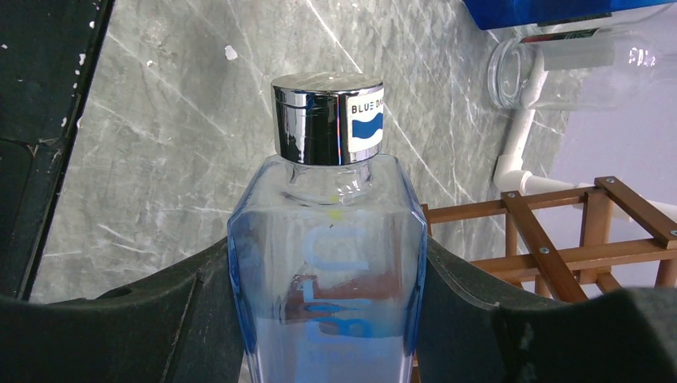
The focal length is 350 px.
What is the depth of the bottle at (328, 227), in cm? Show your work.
Physical size ≈ 6.0 cm
Opposite edges: (227, 227), (426, 227)
Size in pixels = 426 − 227 = 199 px
Depth = focal length × physical size ÷ size in pixels = 350 × 6.0 ÷ 199 = 10.6 cm
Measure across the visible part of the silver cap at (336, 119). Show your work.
Physical size ≈ 3.2 cm
Opposite edges: (274, 119), (382, 119)
Size in pixels = 382 − 274 = 108 px
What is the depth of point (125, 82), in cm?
21.5
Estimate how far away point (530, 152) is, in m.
0.59
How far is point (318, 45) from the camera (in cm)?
29.3
